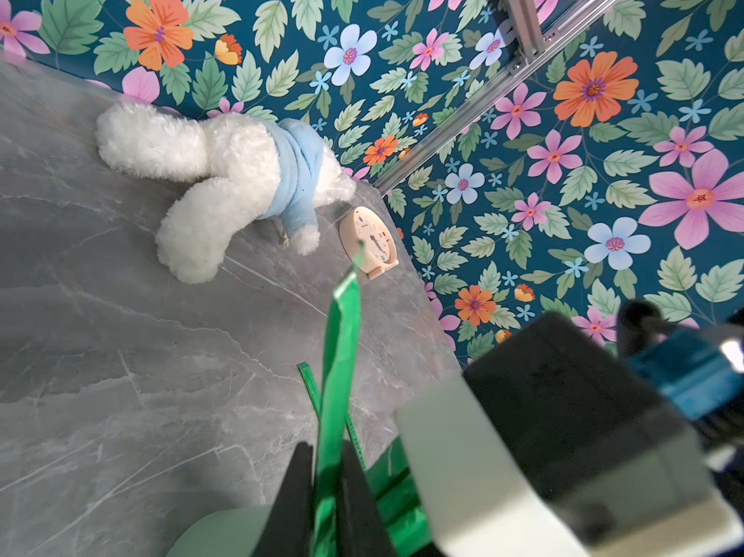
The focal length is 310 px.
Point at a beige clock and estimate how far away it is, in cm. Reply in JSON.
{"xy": [364, 227], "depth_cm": 60.1}
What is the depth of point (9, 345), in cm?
21.5
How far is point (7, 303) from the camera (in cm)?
22.4
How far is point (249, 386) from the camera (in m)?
0.324
